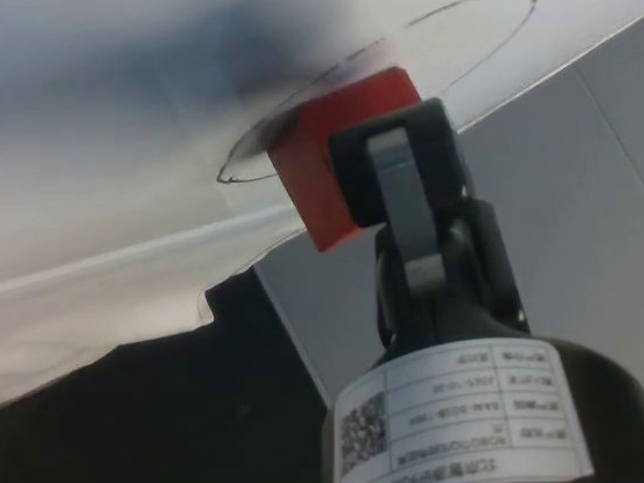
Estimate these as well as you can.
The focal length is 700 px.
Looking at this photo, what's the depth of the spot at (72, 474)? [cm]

I'd say 107 centimeters.

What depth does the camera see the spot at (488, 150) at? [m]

Somewhere near 1.33 meters.

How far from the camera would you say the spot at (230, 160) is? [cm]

It's about 30 centimeters away.

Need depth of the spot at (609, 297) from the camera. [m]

That's 1.29 meters.

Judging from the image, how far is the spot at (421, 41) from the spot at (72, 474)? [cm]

About 100 centimeters, straight-line.

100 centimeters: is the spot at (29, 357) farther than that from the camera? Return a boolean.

False

